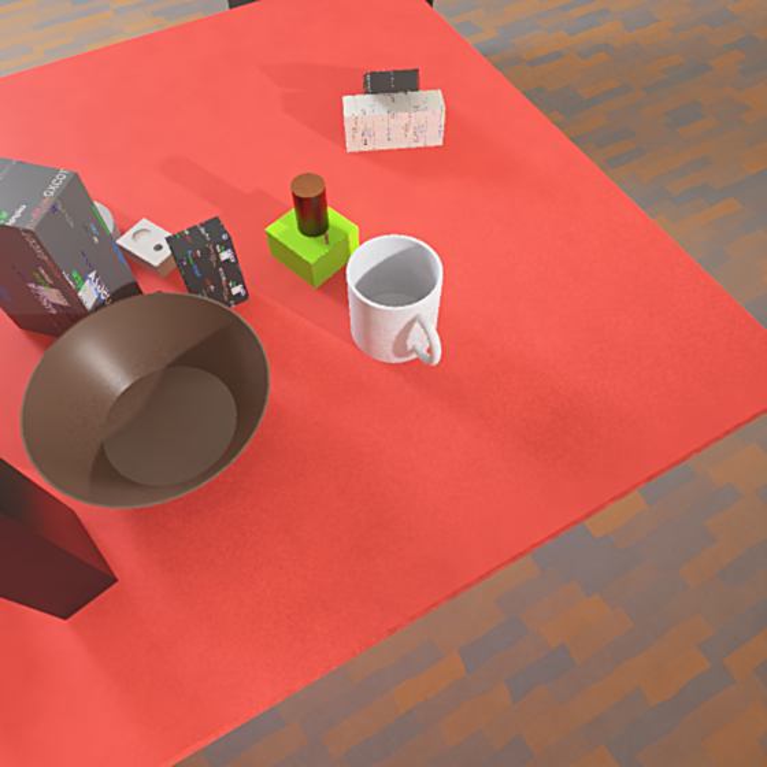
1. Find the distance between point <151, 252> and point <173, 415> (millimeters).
~198 mm
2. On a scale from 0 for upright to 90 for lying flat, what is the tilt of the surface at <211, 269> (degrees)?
~0 degrees
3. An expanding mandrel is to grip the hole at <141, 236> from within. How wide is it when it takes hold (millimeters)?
~22 mm
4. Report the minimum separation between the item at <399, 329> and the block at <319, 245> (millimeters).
~53 mm
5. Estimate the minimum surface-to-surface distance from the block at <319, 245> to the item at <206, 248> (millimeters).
~49 mm
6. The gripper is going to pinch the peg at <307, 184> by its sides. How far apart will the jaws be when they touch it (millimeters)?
~35 mm
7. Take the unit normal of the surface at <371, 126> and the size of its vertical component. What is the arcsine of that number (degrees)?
~0 degrees
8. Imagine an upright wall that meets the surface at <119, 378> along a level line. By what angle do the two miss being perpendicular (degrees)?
~55 degrees
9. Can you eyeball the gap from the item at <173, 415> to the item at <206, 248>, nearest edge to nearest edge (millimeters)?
~16 mm
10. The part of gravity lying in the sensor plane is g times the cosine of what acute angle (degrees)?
~60 degrees
